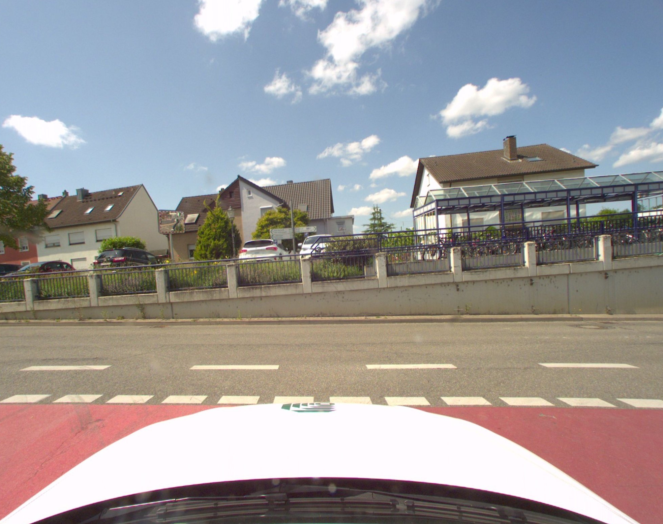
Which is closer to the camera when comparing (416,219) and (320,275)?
(320,275)

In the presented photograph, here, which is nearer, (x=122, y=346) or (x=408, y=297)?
(x=122, y=346)

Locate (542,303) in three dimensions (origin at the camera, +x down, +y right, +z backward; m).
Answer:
(1.42, 7.15, -11.85)

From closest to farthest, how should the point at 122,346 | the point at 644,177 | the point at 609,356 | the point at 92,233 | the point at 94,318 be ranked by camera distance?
1. the point at 609,356
2. the point at 122,346
3. the point at 94,318
4. the point at 644,177
5. the point at 92,233

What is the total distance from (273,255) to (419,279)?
19.6 ft

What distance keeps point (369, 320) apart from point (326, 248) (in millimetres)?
3261

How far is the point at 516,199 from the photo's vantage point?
1450cm

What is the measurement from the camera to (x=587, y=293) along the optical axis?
12.0 meters

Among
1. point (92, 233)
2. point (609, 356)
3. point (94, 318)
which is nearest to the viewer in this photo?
point (609, 356)

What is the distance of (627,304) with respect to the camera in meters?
12.2

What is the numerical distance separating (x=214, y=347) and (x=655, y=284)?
14.7m

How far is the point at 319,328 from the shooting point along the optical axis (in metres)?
9.56

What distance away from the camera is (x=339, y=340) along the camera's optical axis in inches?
305

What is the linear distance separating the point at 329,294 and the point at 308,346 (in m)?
4.16

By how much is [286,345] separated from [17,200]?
16991 millimetres

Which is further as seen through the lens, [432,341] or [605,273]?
[605,273]

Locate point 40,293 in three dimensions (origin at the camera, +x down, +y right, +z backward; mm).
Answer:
(1155, -10823, -11164)

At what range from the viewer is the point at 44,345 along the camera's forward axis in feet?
23.9

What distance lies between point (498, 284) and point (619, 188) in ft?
25.7

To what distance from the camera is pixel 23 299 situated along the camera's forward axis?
11.1 meters

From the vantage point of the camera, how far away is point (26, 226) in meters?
14.1

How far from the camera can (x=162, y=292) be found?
10.9m

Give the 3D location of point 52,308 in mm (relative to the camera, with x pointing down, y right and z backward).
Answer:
(1632, -10141, -10928)
